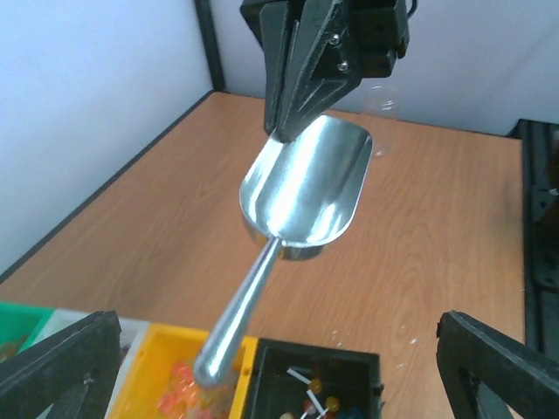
Query: What is the depth value of the surface at 279,288? Reply in plain English.
Result: 47.4 cm or so.
Query: which of the surface at 348,194 and the surface at 249,331 does the camera see from farther away
Reply in plain English.
Result: The surface at 249,331 sits farther back.
Query: Need to know how much deeper the surface at 454,278 is than the surface at 47,343. Reply in plain English.
Result: Close to 38.7 cm.
Query: What distance is the surface at 421,155 from the camera at? Reply in plain English.
Result: It's 64.4 cm away.
Query: Please give distance of the surface at 249,331 from the surface at 47,343. Reply in plain English.
Result: Somewhere around 38.3 cm.
